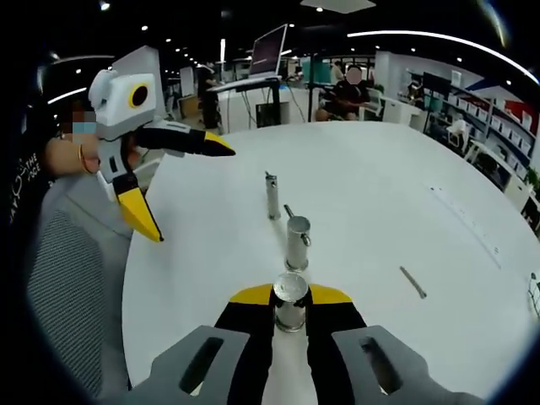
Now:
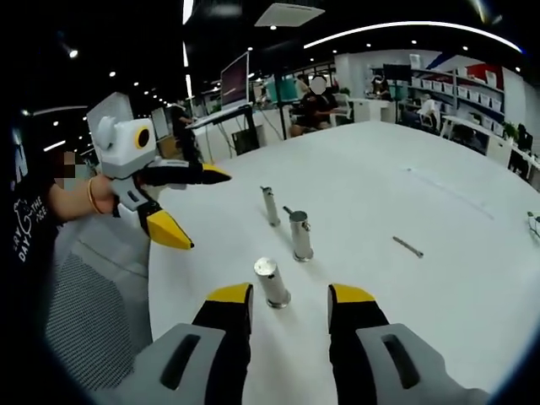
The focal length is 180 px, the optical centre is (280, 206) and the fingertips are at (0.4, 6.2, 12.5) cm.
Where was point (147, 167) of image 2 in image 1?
[142, 128]
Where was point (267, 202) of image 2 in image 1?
[269, 193]
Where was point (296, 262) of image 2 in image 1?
[287, 270]
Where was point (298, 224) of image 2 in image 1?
[296, 235]
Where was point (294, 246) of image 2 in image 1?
[288, 253]
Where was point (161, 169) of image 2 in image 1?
[159, 131]
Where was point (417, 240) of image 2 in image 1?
[422, 277]
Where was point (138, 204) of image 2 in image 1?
[115, 176]
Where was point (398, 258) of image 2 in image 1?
[401, 292]
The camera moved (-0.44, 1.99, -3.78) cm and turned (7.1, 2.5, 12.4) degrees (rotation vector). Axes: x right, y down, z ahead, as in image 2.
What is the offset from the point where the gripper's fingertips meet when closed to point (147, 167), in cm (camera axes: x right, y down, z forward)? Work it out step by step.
Match in image 1: (142, 128)
Lens distortion: too large to triangulate
Depth by eye ≈ 18.6 cm
Right of the camera ≈ -17.8 cm
Down from the camera ≈ -5.2 cm
From the fingertips = (right, down, depth) - fingertips = (-17.8, -5.2, 18.6) - (0.4, 6.2, 12.5) = (-18.2, -11.4, 6.1) cm
Between the fingers? no
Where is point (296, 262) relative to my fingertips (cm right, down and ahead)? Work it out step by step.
Match in image 1: (287, 270)
Lens distortion: small
With the camera's turn undone = (287, 270) rotated by (-7.1, -2.5, -12.4) degrees = (296, 294)
Shift in y = 294 - 262 = 32 px
Pixels from centre = 294 - 206 = 88 px
Depth = (focal length × move down - pixels from centre × move ahead) / shift = (180 × 1.99 - 88 × (-3.78)) / 32 = (358.2 - (-332.64)) / 32 = 690.84 / 32 = 21.6 cm
Right of the camera ≈ 2.0 cm
Down from the camera ≈ 7.1 cm
From the fingertips = (right, down, depth) - fingertips = (2.0, 7.1, 21.6) - (0.4, 6.2, 12.5) = (1.6, 0.9, 9.1) cm
Between the fingers? no
